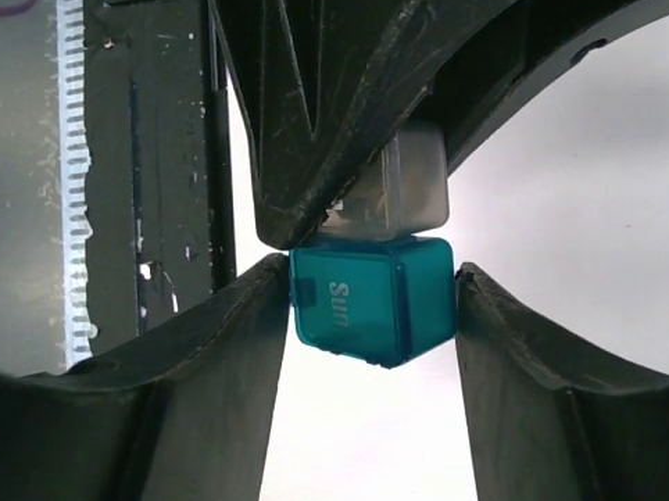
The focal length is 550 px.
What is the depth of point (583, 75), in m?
0.331
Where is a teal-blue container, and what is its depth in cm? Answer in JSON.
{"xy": [372, 303], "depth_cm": 12.3}
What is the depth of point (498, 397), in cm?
8.8
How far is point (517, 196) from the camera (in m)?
0.337
